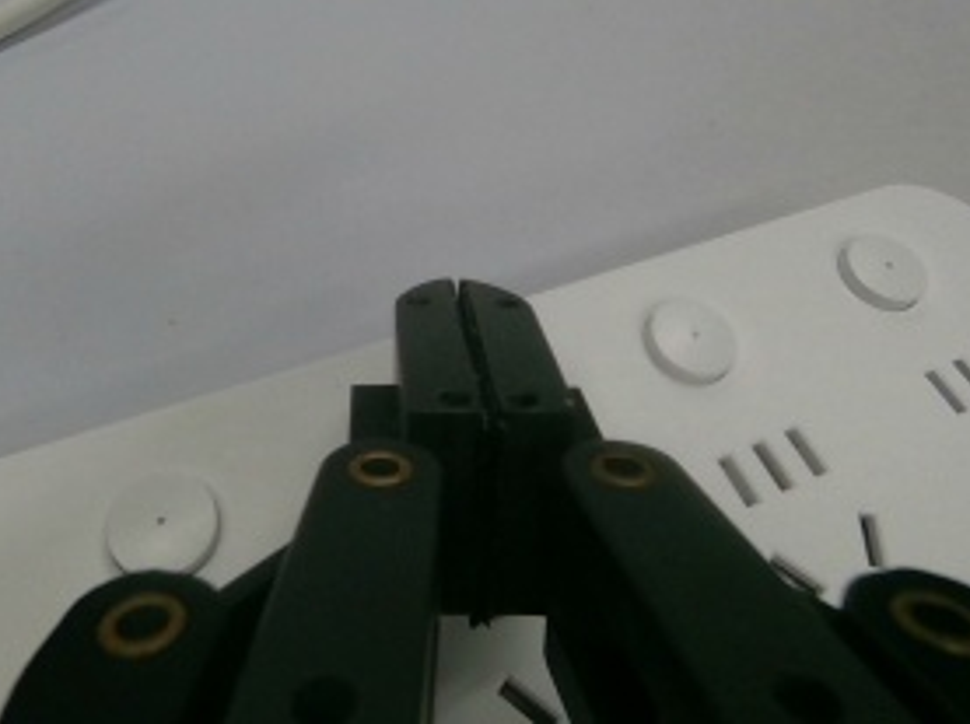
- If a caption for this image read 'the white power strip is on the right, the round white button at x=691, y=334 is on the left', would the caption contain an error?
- No
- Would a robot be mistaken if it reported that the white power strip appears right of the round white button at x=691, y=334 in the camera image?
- No
